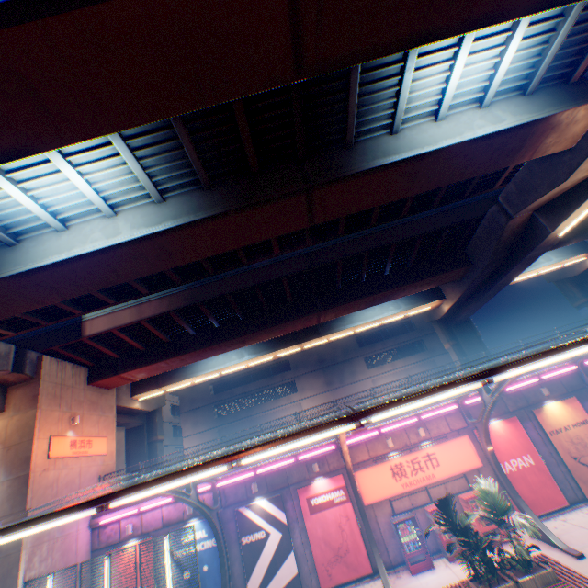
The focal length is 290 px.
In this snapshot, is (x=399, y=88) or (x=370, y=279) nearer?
(x=399, y=88)

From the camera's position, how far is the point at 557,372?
54.3 feet

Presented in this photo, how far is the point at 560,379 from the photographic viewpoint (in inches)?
682

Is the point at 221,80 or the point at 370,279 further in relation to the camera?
the point at 370,279

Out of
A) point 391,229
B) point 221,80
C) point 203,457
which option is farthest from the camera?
point 391,229

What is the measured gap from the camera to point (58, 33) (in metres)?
5.27

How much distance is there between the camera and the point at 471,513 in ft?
35.5

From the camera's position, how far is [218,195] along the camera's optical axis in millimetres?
10320

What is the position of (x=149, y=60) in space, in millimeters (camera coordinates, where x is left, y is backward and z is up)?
(2930, -5953, 4735)

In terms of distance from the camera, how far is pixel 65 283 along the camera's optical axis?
423 inches

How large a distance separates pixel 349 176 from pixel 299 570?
18596 mm

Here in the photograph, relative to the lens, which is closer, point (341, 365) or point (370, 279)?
point (370, 279)

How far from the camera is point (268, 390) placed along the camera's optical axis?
39938mm

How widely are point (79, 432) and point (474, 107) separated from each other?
84.1ft

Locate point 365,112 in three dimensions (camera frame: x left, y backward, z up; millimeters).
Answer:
(-2437, -10062, 6210)

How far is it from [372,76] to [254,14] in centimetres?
475

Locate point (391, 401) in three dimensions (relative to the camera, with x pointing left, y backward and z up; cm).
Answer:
(-175, -527, -193)

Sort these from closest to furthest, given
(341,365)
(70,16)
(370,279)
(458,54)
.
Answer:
1. (70,16)
2. (458,54)
3. (370,279)
4. (341,365)

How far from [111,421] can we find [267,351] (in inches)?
475

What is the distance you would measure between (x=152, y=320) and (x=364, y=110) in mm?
15890

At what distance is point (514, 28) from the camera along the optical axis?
8891 mm

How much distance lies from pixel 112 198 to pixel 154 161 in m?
2.17

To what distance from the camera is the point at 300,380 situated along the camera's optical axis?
3906 centimetres
